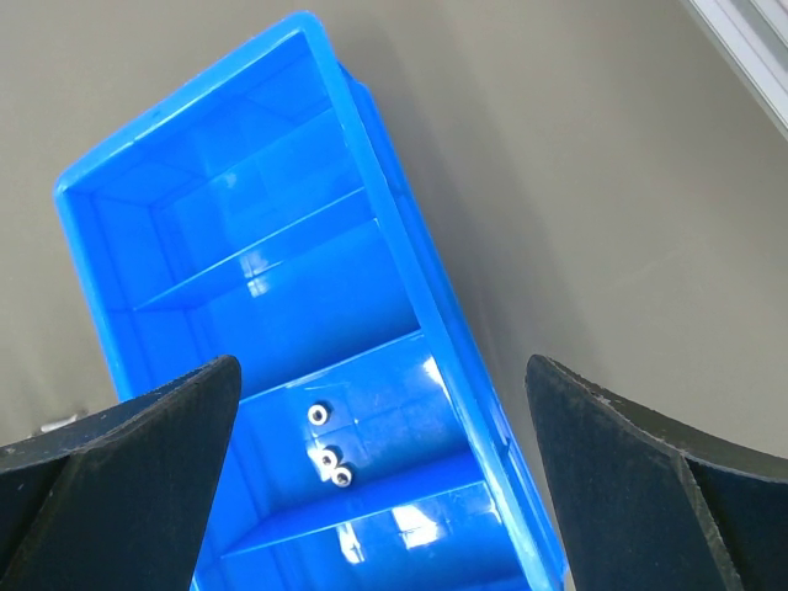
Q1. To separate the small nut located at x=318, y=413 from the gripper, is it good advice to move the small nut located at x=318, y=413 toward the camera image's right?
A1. no

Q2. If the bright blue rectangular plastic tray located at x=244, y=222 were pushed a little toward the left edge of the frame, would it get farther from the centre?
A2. yes

